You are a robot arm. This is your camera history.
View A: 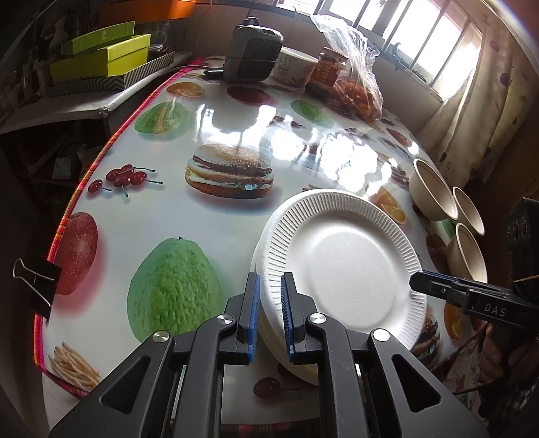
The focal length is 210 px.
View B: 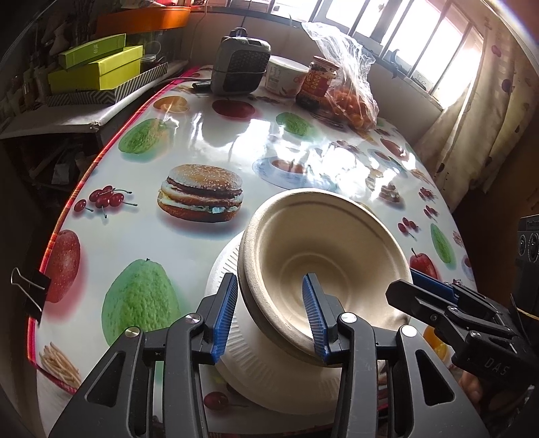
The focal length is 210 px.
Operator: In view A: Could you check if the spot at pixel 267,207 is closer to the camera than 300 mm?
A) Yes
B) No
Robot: A)
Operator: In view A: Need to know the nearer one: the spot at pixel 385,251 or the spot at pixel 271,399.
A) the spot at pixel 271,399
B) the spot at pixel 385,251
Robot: A)
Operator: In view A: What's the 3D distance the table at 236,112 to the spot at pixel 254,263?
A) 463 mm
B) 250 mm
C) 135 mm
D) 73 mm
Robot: B)
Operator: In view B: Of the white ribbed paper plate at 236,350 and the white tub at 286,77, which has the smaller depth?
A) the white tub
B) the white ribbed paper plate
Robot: B)
